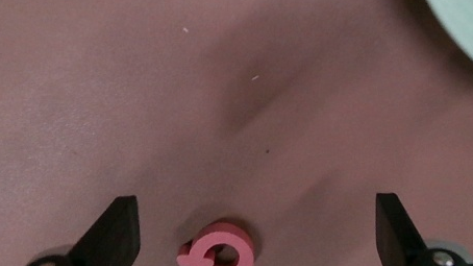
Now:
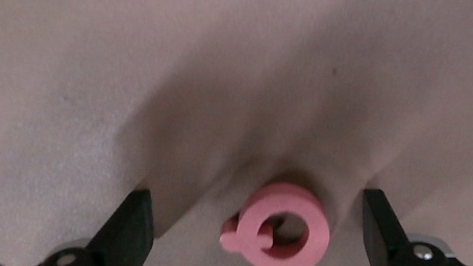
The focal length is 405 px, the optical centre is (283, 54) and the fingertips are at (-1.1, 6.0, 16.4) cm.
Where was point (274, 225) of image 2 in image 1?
[215, 252]
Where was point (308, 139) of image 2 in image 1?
[246, 195]
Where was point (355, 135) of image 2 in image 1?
[279, 196]
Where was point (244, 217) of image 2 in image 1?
[195, 244]
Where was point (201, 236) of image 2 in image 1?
[163, 255]
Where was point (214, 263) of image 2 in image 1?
out of view
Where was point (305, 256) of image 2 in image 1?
out of view
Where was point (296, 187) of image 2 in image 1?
[234, 227]
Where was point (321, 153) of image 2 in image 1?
[255, 206]
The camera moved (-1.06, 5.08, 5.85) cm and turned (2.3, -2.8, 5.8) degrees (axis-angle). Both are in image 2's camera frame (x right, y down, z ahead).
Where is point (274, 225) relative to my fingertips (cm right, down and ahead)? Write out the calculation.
Match in image 1: (215, 252)
Lens distortion: small
Without the rotation = (215, 252) rotated by (-2.3, 2.8, -5.8) degrees = (255, 276)
Shift in y = 276 − 225 = 51 px
Pixels from centre = 276 − 54 = 222 px
Depth = (focal length × move down − pixels from centre × move ahead) ÷ shift = (405 × 5.08 − 222 × 5.85) ÷ 51 = (2057.4 − 1298.7) ÷ 51 = 758.7 ÷ 51 = 14.9 cm
Right of the camera = (x − centre x) × depth ÷ focal length = (274 − 283) × 14.9 ÷ 405 = -0.3 cm
Down from the camera = (y − centre y) × depth ÷ focal length = (225 − 54) × 14.9 ÷ 405 = 6.3 cm
From the fingertips = (right, down, depth) − fingertips = (-0.3, 6.3, 14.9) − (-1.1, 6.0, 16.4) = (0.8, 0.3, -1.5) cm
Between the fingers? yes
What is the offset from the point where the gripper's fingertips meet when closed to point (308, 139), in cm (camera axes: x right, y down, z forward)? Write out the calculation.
Match in image 1: (246, 195)
Lens distortion: small
Without the rotation = (246, 195) rotated by (-2.3, 2.8, -5.8) degrees = (281, 215)
Shift in y = 215 − 139 = 76 px
Pixels from centre = 215 − 54 = 161 px
Depth = (focal length × move down − pixels from centre × move ahead) ÷ shift = (405 × 5.08 − 161 × 5.85) ÷ 76 = (2057.4 − 941.85) ÷ 76 = 1115.55 ÷ 76 = 14.7 cm
Right of the camera = (x − centre x) × depth ÷ focal length = (308 − 283) × 14.7 ÷ 405 = 0.9 cm
Down from the camera = (y − centre y) × depth ÷ focal length = (139 − 54) × 14.7 ÷ 405 = 3.1 cm
From the fingertips = (right, down, depth) − fingertips = (0.9, 3.1, 14.7) − (-1.1, 6.0, 16.4) = (2.0, -2.9, -1.7) cm
Between the fingers? no
